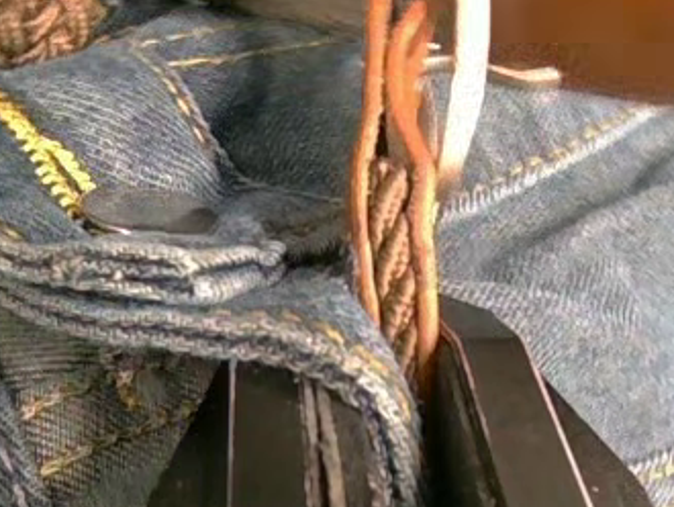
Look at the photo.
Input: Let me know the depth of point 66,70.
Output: Roughly 10.4 cm from the viewpoint.
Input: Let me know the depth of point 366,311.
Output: Roughly 7.4 cm from the viewpoint.
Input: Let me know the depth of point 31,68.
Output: Roughly 10.4 cm from the viewpoint.
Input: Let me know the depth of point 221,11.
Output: Roughly 12.6 cm from the viewpoint.
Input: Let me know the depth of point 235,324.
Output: Roughly 7.1 cm from the viewpoint.
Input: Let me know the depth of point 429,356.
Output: Roughly 7.3 cm from the viewpoint.
